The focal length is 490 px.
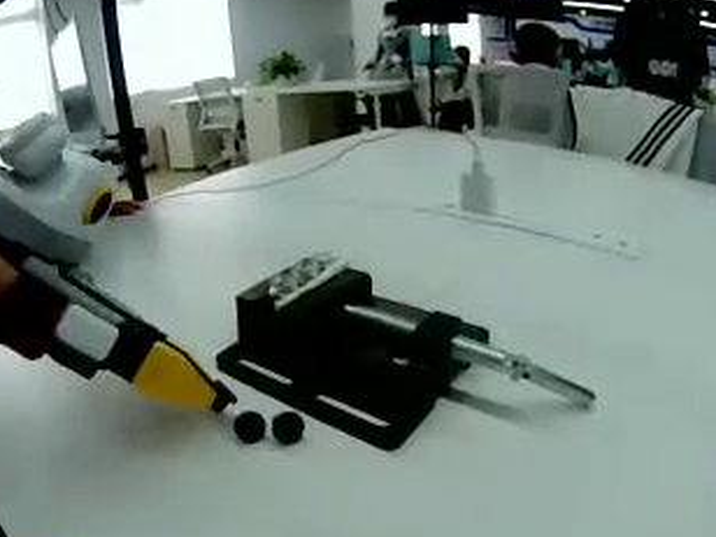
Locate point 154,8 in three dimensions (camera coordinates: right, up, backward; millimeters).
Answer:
(-1861, 2538, -3936)

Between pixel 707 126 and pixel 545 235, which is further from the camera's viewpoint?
pixel 707 126

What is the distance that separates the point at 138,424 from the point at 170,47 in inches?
187.49

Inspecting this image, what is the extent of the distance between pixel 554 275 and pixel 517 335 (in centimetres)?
12.5

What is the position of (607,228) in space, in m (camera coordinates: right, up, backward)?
(0.317, 0.058, -0.571)

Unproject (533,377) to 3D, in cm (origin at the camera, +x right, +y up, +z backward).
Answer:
(10.2, -6.1, -26.8)

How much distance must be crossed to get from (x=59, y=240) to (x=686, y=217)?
30.78 inches

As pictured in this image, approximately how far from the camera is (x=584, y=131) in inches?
42.79

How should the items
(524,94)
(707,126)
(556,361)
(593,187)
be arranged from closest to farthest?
(556,361) < (593,187) < (707,126) < (524,94)

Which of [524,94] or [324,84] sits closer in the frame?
[524,94]

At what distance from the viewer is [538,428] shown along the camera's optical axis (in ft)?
0.86

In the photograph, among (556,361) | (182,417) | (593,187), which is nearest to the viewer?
(182,417)

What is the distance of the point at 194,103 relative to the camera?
4.06m

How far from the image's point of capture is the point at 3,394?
1.000ft

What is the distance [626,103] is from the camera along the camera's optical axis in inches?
41.04

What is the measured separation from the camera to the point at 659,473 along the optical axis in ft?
0.72

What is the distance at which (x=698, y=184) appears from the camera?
83.8cm

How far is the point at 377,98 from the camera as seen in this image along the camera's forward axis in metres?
3.76

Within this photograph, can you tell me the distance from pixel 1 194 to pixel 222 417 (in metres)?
0.19

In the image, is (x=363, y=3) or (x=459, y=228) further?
(x=363, y=3)

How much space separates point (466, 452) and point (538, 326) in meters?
0.15

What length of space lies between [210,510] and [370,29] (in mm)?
5414

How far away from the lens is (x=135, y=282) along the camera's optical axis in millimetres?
476
